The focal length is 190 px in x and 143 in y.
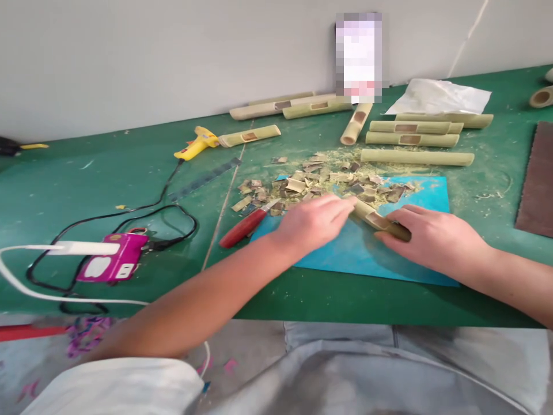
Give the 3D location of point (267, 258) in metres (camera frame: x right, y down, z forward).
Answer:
(-0.009, 0.082, 0.243)

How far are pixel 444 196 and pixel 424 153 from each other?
0.322ft

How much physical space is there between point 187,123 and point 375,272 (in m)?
0.694

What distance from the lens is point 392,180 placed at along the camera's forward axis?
0.893 feet

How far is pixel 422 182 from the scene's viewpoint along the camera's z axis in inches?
9.77

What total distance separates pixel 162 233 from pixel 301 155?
331 millimetres

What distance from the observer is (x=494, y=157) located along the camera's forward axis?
0.714 ft

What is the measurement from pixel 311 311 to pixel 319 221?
160 mm

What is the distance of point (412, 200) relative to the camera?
244 millimetres

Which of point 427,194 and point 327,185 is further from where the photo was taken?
point 327,185

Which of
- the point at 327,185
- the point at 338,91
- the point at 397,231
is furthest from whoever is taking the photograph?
the point at 338,91

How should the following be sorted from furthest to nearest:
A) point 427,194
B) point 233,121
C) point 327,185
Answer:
point 233,121
point 327,185
point 427,194

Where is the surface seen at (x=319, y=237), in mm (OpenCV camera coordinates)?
(52, 50, 229)

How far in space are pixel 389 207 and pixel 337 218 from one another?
0.099 meters

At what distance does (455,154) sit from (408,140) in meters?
0.096

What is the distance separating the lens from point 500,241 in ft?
0.558

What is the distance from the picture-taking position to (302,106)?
1.421 ft

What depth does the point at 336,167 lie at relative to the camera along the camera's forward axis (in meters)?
0.335

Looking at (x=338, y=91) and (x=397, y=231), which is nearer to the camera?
(x=397, y=231)

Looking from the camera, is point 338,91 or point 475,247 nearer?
point 475,247

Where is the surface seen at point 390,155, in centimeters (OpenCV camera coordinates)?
(18.7, -11.7, 27.7)

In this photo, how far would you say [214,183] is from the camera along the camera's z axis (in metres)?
0.449

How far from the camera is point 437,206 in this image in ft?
0.721
